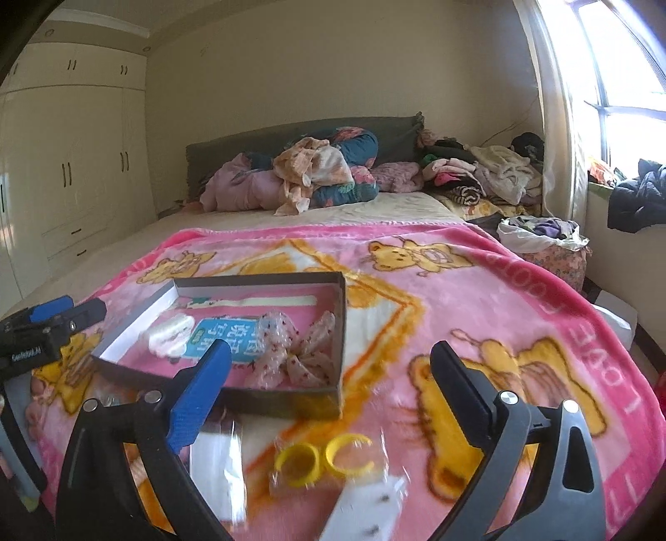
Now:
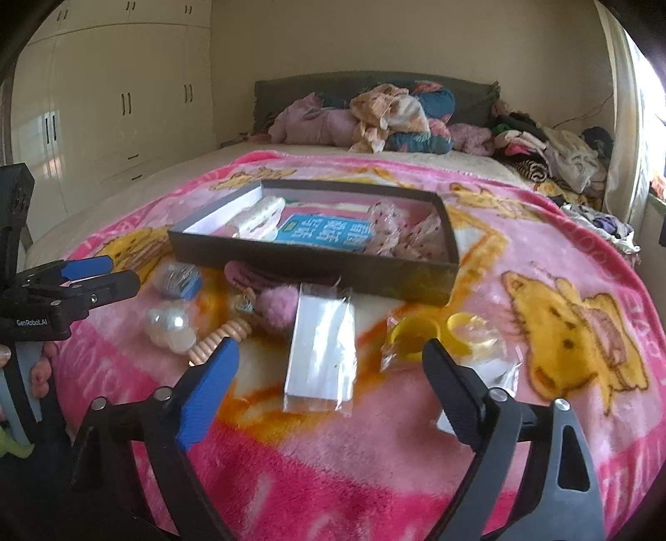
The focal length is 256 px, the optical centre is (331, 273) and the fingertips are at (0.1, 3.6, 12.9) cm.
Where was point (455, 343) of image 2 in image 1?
[333, 472]
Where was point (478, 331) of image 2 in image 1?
[363, 451]
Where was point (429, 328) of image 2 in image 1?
[312, 455]
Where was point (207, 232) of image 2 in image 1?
[125, 350]
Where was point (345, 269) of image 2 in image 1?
[230, 400]
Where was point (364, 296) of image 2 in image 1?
[255, 420]
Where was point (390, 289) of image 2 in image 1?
[277, 411]
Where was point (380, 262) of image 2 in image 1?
[257, 395]
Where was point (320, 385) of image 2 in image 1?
[216, 513]
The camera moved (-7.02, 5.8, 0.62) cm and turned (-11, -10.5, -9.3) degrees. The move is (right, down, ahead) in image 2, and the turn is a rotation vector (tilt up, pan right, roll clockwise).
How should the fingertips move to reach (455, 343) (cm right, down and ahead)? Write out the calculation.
Match in image 1: (333, 472)
Lens distortion: too large to triangulate
Estimated depth: about 14.4 cm
Right of the camera: about 7.9 cm
Down from the camera: about 4.5 cm
Offset = (right, down, depth) - fingertips = (7.9, 4.5, 14.4) - (0.1, 3.6, 12.9) = (7.8, 0.9, 1.5) cm
If I closed now, would that point be between the fingertips? no
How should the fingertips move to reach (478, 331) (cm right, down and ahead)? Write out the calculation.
Match in image 1: (363, 451)
Lens distortion: too large to triangulate
Estimated depth: about 14.8 cm
Right of the camera: about 9.9 cm
Down from the camera: about 3.9 cm
Offset = (right, down, depth) - fingertips = (9.9, 3.9, 14.8) - (0.1, 3.6, 12.9) = (9.8, 0.3, 1.9) cm
If I closed now, would that point be between the fingertips? no
